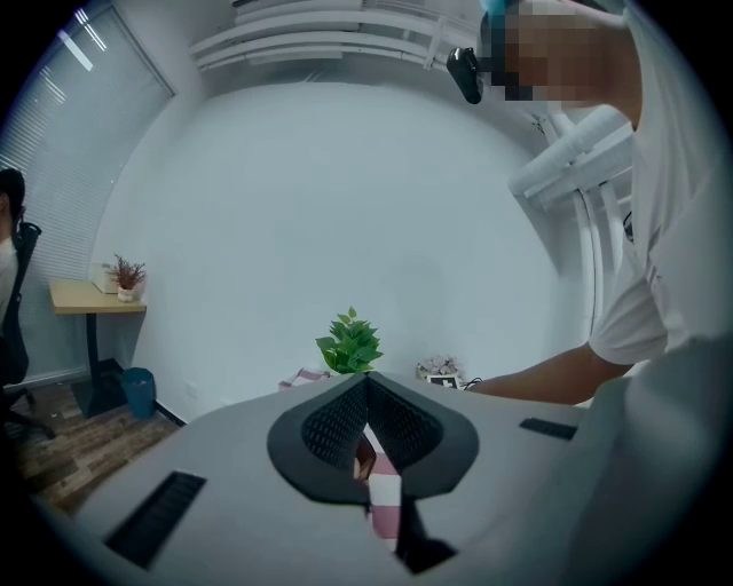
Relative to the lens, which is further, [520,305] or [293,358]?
[520,305]

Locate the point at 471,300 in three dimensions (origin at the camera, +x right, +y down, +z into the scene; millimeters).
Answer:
(517, 47, 762)

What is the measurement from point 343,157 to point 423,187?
437mm

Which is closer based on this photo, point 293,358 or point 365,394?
point 365,394

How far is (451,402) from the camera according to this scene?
69mm

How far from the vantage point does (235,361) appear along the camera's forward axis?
662mm

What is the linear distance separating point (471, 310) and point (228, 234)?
48.60 inches

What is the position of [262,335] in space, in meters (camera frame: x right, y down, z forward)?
(-0.443, 0.198, 0.680)

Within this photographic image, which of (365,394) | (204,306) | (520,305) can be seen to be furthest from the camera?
(520,305)

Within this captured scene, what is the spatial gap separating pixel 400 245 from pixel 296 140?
0.833 metres

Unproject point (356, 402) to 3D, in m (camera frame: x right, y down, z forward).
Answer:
(-0.005, 0.067, 0.093)

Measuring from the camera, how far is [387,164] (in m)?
0.770

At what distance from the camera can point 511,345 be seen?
2.531 ft

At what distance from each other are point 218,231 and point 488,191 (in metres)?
1.499

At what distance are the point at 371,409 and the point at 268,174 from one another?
3.418ft

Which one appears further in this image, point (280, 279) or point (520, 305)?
point (520, 305)

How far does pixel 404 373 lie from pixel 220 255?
1.024 m

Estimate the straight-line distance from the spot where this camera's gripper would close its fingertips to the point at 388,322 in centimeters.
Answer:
62.8

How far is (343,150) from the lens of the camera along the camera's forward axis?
75.7 cm

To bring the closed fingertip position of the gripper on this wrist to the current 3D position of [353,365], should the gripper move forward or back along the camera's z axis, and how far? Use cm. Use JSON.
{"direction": "forward", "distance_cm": 41.5}

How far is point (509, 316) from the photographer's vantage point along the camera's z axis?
2.552 ft

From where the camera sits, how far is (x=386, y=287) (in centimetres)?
73.2

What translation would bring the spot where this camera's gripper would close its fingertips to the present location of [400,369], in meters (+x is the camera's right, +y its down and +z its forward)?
(0.149, 0.294, 0.608)

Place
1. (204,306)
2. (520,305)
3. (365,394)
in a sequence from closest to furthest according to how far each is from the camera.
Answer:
(365,394) → (204,306) → (520,305)

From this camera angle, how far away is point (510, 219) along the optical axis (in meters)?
0.819

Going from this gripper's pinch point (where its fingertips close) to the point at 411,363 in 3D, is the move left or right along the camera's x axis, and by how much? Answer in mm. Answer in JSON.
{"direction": "right", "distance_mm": 201}

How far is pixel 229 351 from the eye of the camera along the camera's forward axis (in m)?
0.662
